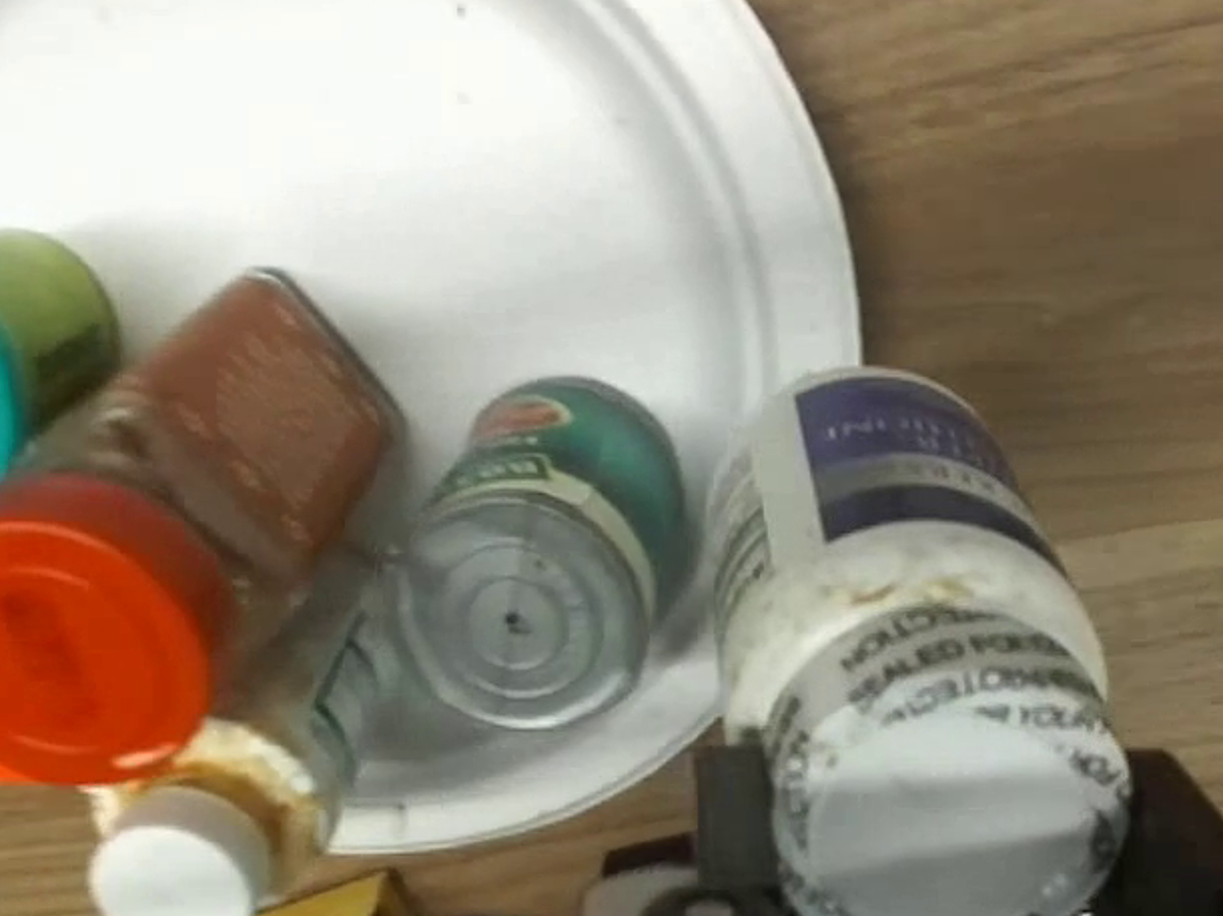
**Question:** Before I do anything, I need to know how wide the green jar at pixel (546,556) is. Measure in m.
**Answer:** 0.04

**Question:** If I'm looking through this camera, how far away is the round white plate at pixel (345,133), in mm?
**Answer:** 271

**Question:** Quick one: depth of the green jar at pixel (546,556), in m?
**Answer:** 0.24

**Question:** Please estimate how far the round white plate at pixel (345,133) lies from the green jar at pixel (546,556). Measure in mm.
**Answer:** 94

